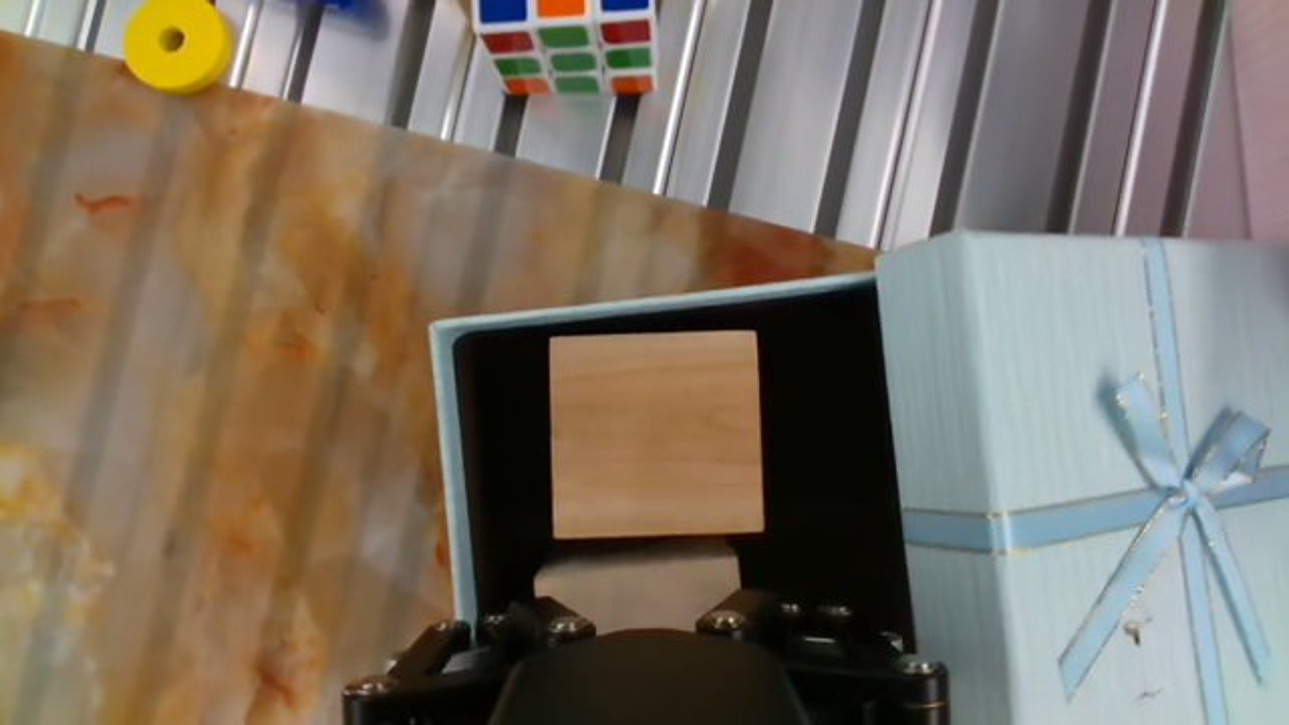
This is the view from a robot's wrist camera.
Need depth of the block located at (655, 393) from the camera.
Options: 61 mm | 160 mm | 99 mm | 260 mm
260 mm
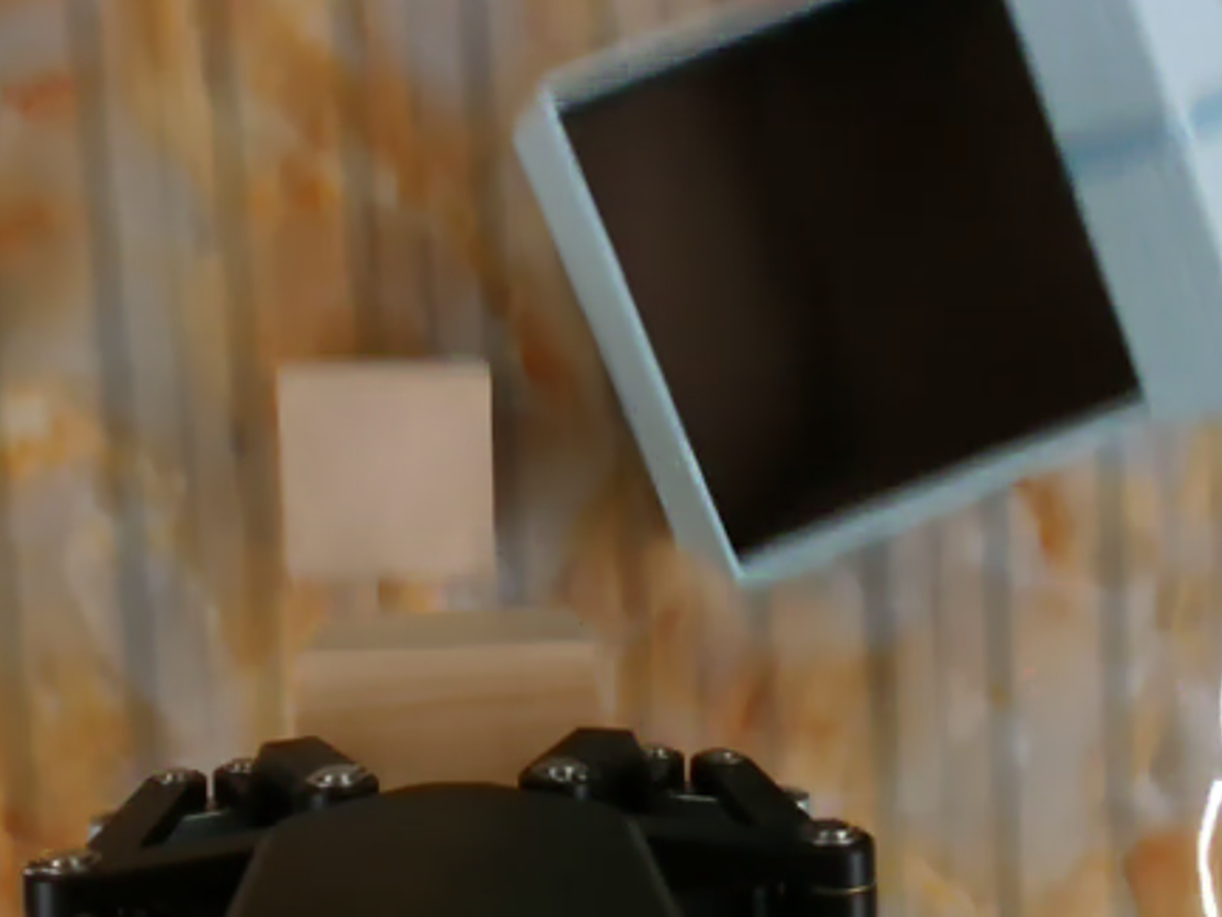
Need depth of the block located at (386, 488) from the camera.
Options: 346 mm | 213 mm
346 mm
